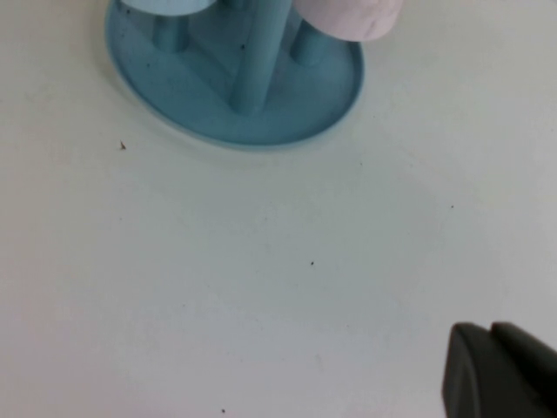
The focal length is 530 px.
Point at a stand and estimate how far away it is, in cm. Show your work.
Position in the image: (218, 117)
Opposite edges: (118, 73), (363, 73)
Apparent size = 363 − 118 = 245 px
Physical size ≈ 17.9 cm
Distance = focal length × physical size ÷ apparent size = 530 × 17.9 ÷ 245 = 38.7 cm
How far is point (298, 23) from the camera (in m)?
0.406
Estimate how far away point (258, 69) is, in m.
0.333
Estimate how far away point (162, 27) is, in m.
0.361
